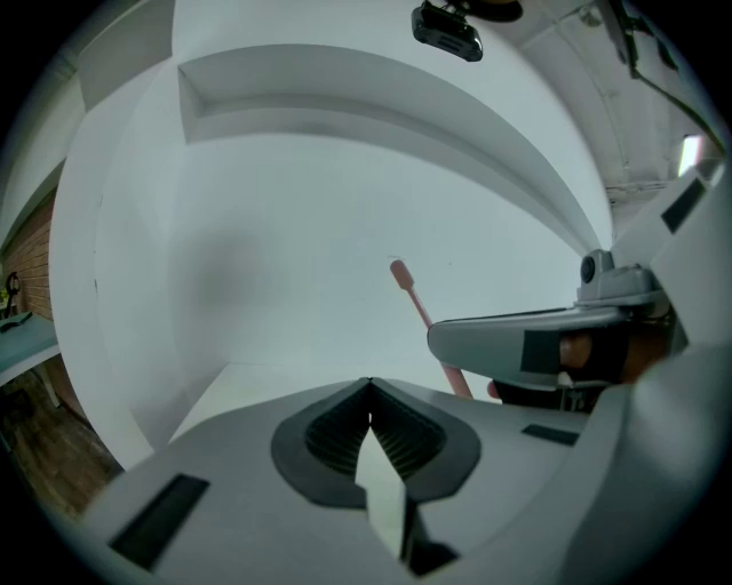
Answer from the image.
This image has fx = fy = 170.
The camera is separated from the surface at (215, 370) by 0.32 m.
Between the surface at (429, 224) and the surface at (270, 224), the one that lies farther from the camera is the surface at (429, 224).
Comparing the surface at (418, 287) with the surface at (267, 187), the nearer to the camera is the surface at (267, 187).
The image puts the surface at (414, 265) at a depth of 0.41 m.
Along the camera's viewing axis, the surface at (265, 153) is 0.28 m out.
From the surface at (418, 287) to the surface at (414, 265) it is 0.06 m.
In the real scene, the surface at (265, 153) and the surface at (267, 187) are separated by 0.09 m, point to point.
